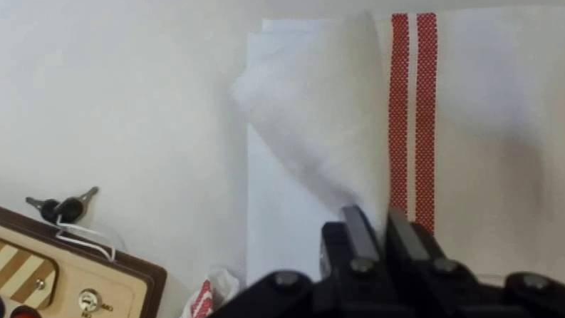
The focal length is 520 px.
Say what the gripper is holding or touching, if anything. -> The gripper is pinching a fold of the white cloth.
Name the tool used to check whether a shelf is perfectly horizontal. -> a spirit level
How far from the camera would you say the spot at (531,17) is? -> About 268mm
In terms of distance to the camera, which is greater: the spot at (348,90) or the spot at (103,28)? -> The spot at (103,28)
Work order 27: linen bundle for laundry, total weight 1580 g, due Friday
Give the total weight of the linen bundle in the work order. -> 1580 g
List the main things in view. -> striped cloth, keys, wooden board with latches, black gripper
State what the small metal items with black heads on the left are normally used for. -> Keys are used to open and close locks.
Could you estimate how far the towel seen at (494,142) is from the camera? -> About 277mm
